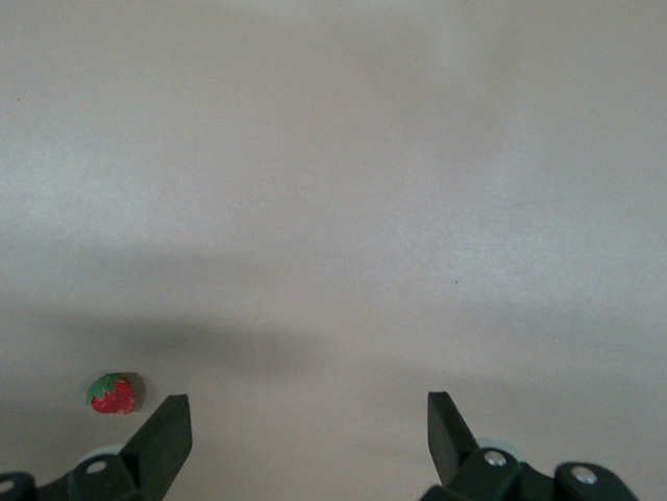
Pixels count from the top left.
point <150, 355> z distance from camera ... 34 centimetres.
point <70, 21> distance from lens ... 33 centimetres.
3D distance between point <241, 312> and point <254, 379> ... 6 centimetres.
depth at point <155, 286> ... 34 centimetres.
